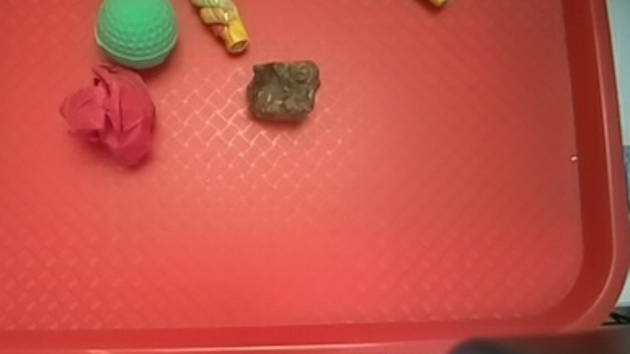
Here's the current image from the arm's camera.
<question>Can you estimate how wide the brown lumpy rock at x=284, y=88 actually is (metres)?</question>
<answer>Approximately 0.035 m</answer>
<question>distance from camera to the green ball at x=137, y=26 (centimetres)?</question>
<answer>Approximately 25.0 cm</answer>
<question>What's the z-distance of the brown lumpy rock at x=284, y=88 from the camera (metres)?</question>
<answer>Approximately 0.261 m</answer>
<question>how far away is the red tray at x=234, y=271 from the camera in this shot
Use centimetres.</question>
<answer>Approximately 27.6 cm</answer>
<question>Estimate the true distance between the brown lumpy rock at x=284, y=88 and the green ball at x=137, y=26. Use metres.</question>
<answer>Approximately 0.075 m</answer>
